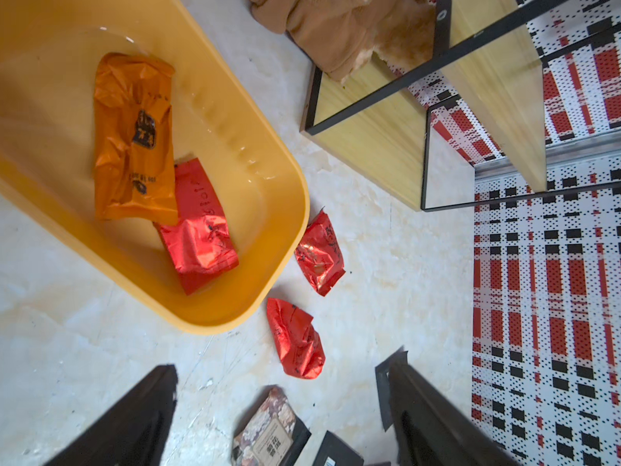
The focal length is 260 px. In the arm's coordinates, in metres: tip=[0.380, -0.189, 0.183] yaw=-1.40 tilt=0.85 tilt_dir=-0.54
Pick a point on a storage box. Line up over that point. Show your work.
Storage box: at (298, 226)
Where the gripper would land: (189, 327)
Offset right in the image ≈ 0.097 m
Offset up in the image ≈ 0.075 m
Image right, in the arm's axes = (cos(yaw), sin(yaw)) = (cos(-1.40), sin(-1.40)) = (0.170, -0.985)
Image up, in the arm's axes = (-sin(yaw), cos(yaw)) = (0.985, 0.170)
Move = offset right · image right + offset up · image up = 0.097 · (0.170, -0.985) + 0.075 · (0.985, 0.170) = (0.090, -0.083) m
Target = tip + move = (0.380, -0.189) + (0.090, -0.083) = (0.470, -0.272) m
Length of the move = √(0.090² + (-0.083)²) = 0.122 m
Lined up to begin with (within 0.02 m)? 0.122 ≥ 0.02, so no
